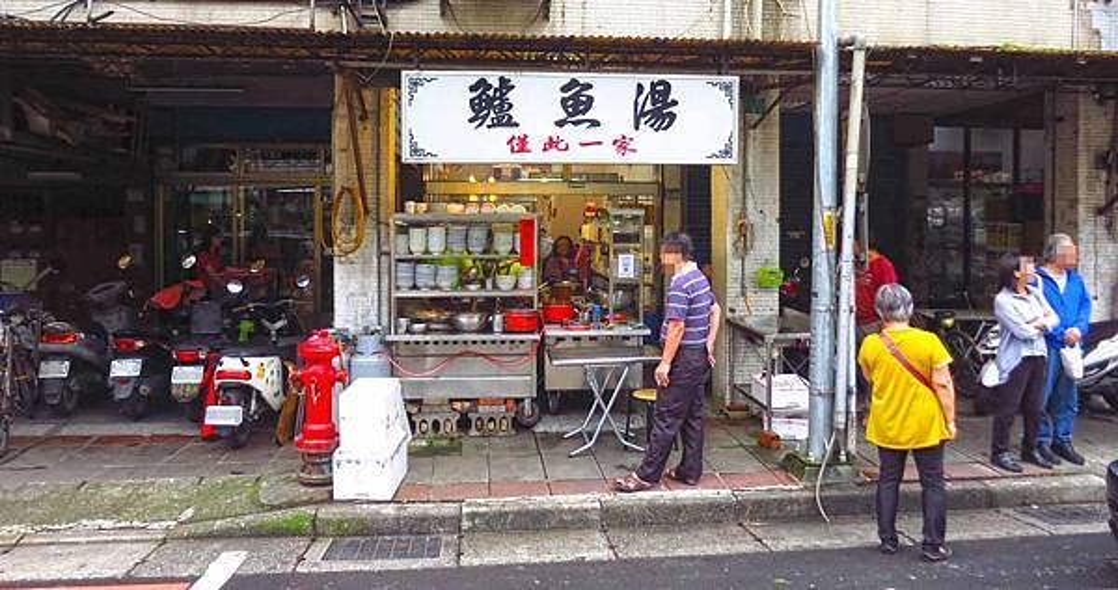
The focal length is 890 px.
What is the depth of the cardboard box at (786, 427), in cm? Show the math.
Edge pixels: (765, 425), (808, 426)
True size ≈ 38.5 cm
Size in pixels = sqrt((808 - 765)^2 + (426 - 425)^2) = 43 px
Distance = focal length * true size / size in pixels = 890 * 38.5 / 43 = 796.9 cm
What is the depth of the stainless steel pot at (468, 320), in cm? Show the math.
Edge pixels: (452, 321), (487, 321)
True size ≈ 33.8 cm
Size in pixels = 487 - 452 = 35 px
Distance = focal length * true size / size in pixels = 890 * 33.8 / 35 = 859.5 cm
